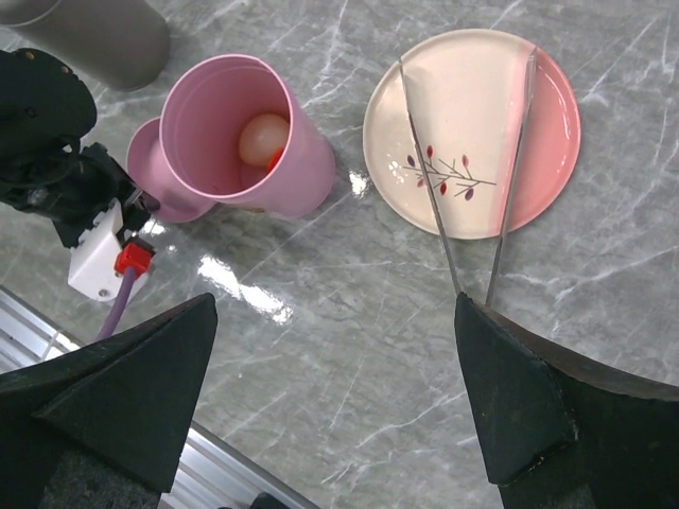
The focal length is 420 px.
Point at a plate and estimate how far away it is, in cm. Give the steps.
Location: (472, 127)
Edges: (363, 131), (580, 136)
Apparent span = sqrt((580 - 363)**2 + (136 - 131)**2) = 217 px
Real span ~ 21.0 cm
Depth = focal length * real span / apparent span = 420 * 21.0 / 217 = 40.6 cm
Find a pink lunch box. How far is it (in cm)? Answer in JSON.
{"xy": [302, 170], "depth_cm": 33.7}
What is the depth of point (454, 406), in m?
0.423
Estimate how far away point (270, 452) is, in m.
0.451
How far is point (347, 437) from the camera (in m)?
0.439
